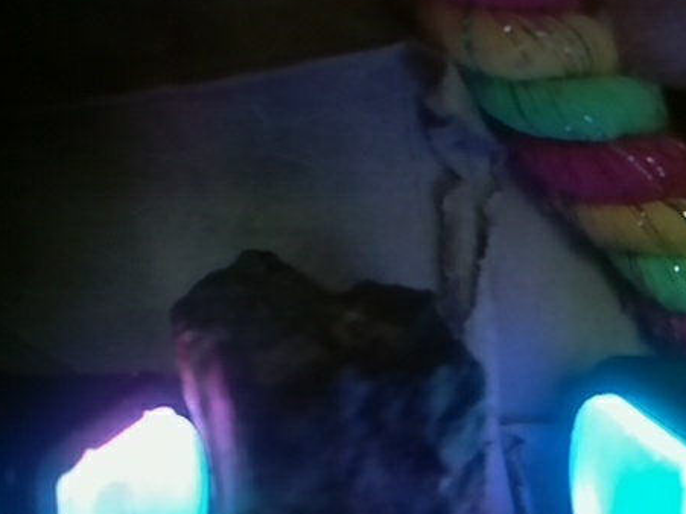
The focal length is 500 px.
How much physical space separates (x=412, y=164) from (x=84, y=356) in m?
0.051

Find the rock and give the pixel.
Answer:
[330,417]

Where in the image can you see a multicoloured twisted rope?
(584, 113)

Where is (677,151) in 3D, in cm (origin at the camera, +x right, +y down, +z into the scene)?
(4.1, -1.3, 5.8)

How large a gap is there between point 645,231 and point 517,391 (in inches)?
1.11

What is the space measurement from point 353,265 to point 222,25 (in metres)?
0.035

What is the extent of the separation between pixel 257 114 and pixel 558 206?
0.138 feet

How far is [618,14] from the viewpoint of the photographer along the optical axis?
58mm

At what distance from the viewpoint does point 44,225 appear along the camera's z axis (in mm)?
67

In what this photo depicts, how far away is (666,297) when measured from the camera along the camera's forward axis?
2.42 inches

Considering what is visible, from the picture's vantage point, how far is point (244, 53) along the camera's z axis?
0.064 metres

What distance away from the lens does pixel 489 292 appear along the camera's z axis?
2.78 inches

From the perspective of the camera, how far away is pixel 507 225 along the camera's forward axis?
0.227 feet

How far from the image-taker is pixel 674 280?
6.0 centimetres

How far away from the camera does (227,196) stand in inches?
2.65

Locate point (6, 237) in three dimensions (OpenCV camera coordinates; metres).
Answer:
(-0.046, -0.002, 0.067)
